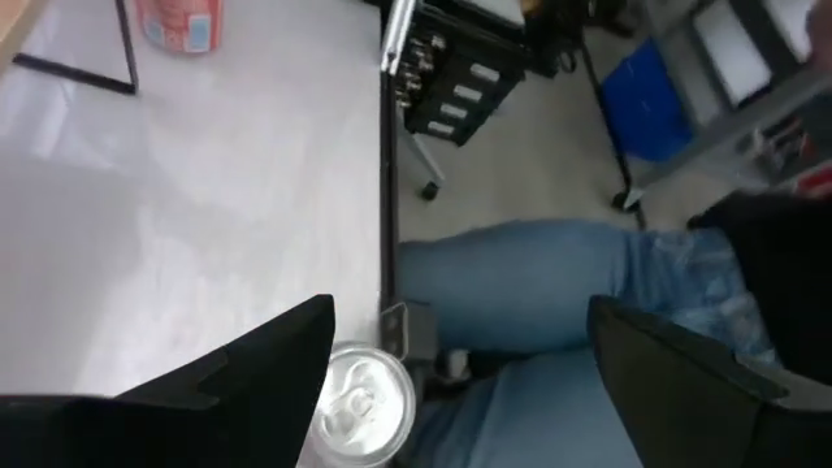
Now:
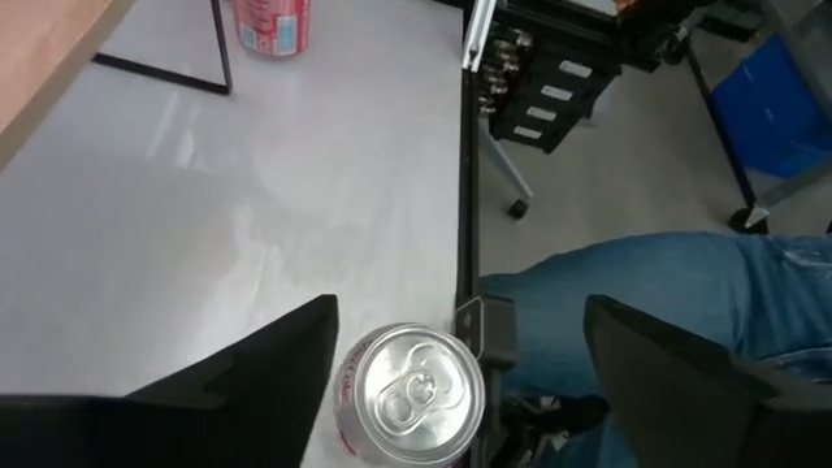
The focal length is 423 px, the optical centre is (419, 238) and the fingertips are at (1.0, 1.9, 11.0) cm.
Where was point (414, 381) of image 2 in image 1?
[354, 397]
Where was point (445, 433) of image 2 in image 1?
[383, 438]
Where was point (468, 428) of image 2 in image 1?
[402, 431]
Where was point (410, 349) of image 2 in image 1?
[350, 368]
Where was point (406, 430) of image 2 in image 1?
[350, 440]
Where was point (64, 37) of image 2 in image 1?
out of view
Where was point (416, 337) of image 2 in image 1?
[355, 356]
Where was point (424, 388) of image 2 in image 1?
[364, 401]
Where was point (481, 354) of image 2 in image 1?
[406, 355]
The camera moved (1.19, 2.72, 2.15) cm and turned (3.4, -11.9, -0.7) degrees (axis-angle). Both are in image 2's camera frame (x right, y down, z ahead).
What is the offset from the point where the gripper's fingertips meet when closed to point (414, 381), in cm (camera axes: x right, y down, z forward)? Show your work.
Match in image 1: (354, 397)
Lens distortion: small
Without the rotation = (354, 397) rotated by (-3.4, 11.9, 0.7) degrees = (440, 424)
Parallax in y = 424 − 381 = 43 px
Pixels from centre = 424 − 238 = 186 px
Depth = (focal length × move down − pixels from centre × move ahead) ÷ parallax = (423 × 2.72 − 186 × 2.15) ÷ 43 = (1150.56 − 399.9) ÷ 43 = 750.66 ÷ 43 = 17.5 cm
Right of the camera = (x − centre x) × depth ÷ focal length = (414 − 419) × 17.5 ÷ 423 = -0.2 cm
Down from the camera = (y − centre y) × depth ÷ focal length = (381 − 238) × 17.5 ÷ 423 = 5.9 cm
From the fingertips = (right, down, depth) − fingertips = (-0.2, 5.9, 17.5) − (1.0, 1.9, 11.0) = (-1.2, 4.0, 6.5) cm
Between the fingers? no
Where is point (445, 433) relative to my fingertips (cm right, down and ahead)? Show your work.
Match in image 1: (383, 438)
Lens distortion: small
Without the rotation = (383, 438) rotated by (-3.4, 11.9, 0.7) degrees = (469, 471)
Parallax in y = 471 − 433 = 38 px
Pixels from centre = 471 − 238 = 233 px
Depth = (focal length × move down − pixels from centre × move ahead) ÷ parallax = (423 × 2.72 − 233 × 2.15) ÷ 38 = (1150.56 − 500.95) ÷ 38 = 649.61 ÷ 38 = 17.1 cm
Right of the camera = (x − centre x) × depth ÷ focal length = (445 − 419) × 17.1 ÷ 423 = 1.1 cm
Down from the camera = (y − centre y) × depth ÷ focal length = (433 − 238) × 17.1 ÷ 423 = 7.9 cm
From the fingertips = (right, down, depth) − fingertips = (1.1, 7.9, 17.1) − (1.0, 1.9, 11.0) = (0.1, 6.0, 6.1) cm
Between the fingers? no
